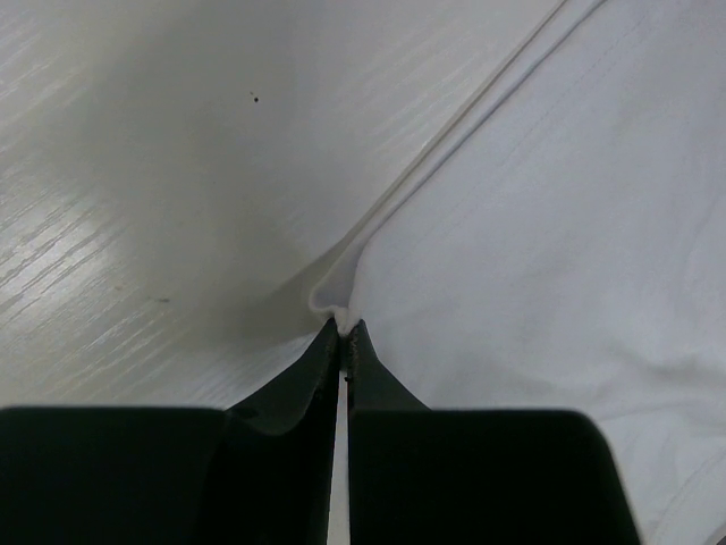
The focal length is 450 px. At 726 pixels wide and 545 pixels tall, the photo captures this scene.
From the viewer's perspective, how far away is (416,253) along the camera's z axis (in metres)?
0.15

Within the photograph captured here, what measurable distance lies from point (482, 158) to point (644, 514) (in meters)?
0.26

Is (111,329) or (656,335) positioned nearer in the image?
(111,329)

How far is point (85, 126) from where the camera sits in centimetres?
11.2

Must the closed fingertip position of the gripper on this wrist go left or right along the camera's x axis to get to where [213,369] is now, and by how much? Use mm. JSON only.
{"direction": "left", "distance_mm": 43}

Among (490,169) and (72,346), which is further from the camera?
(490,169)

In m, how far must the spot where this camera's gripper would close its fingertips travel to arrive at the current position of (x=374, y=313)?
0.01

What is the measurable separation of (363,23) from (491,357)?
0.426 ft

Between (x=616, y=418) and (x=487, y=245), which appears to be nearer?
(x=487, y=245)

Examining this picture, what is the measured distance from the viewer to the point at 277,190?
13.3 cm

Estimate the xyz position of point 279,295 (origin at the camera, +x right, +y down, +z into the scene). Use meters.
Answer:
(-0.027, 0.006, 0.145)

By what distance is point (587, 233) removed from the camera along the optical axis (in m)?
0.18

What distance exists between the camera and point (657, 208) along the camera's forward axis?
18.8 cm

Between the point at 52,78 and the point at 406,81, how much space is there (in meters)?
0.09

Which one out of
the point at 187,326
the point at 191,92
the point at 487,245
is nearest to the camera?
the point at 191,92

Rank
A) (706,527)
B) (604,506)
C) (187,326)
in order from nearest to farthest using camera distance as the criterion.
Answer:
(604,506) < (187,326) < (706,527)

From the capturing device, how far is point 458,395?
18.2 centimetres

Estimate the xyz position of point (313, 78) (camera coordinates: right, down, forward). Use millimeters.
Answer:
(-14, -56, 127)

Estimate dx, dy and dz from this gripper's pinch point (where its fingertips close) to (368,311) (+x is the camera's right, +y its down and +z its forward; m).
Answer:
(0.008, -0.005, 0.004)

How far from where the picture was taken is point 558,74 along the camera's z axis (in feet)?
0.48

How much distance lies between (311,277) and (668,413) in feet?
0.71

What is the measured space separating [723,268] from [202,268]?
240mm

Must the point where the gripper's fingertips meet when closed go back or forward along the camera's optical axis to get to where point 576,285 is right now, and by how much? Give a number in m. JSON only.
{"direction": "forward", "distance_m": 0.036}

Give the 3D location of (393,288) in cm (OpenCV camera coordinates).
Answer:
(1.0, 0.4, 15.3)

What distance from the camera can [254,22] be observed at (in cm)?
11.7

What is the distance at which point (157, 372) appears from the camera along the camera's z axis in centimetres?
13.9

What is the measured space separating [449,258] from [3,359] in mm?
138
